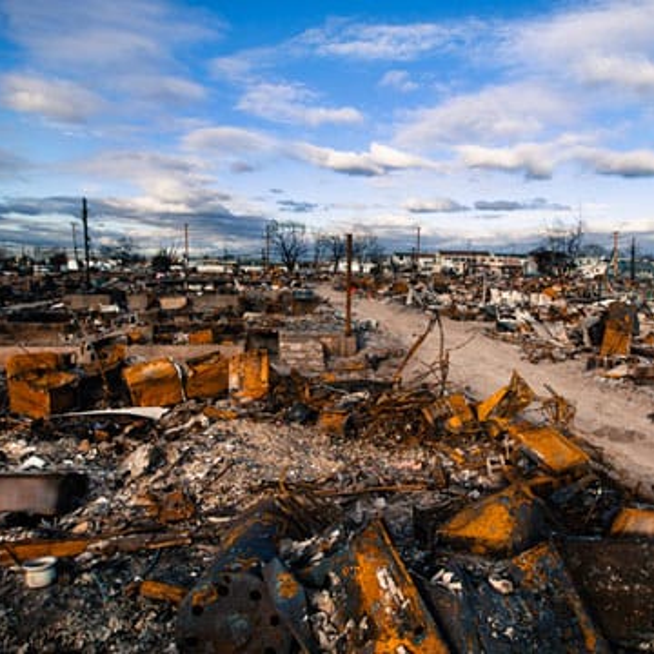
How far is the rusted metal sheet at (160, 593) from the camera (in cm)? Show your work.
Endpoints: (135, 587), (185, 596)
Physical span ≈ 36.2 cm
Apparent span = sqrt((185 - 135)^2 + (596 - 587)^2) = 51 px
Focal length ≈ 520 px
Depth = focal length * physical span / apparent span = 520 * 36.2 / 51 = 369.1 cm
